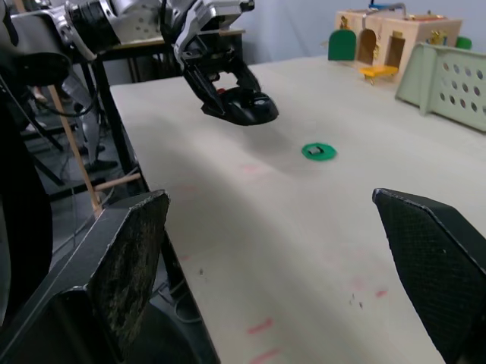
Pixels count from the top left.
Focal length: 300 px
(1) Would you say the mouse is wider than 0.14 meters?
Solution: No
(2) please estimate depth for the mouse
(Unit: m) Round it.
Solution: 0.37 meters
